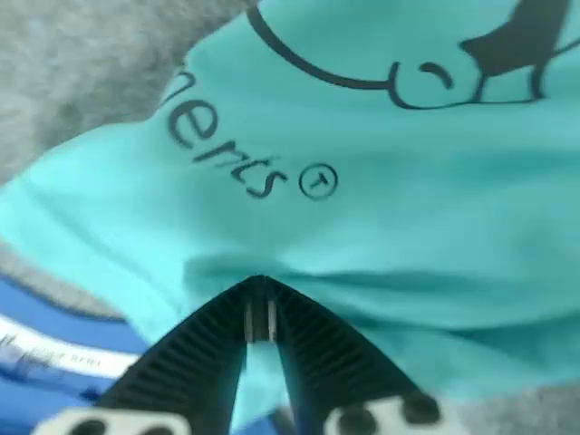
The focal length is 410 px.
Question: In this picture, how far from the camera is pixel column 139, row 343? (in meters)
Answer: approximately 0.167 meters

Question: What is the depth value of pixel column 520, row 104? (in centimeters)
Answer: approximately 12.6 centimeters

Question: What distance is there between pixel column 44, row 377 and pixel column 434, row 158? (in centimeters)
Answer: approximately 17.8 centimeters

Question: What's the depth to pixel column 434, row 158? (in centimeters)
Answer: approximately 13.0 centimeters

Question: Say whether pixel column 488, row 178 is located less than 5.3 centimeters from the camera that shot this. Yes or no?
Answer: no

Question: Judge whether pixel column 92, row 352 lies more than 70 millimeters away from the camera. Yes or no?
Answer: yes

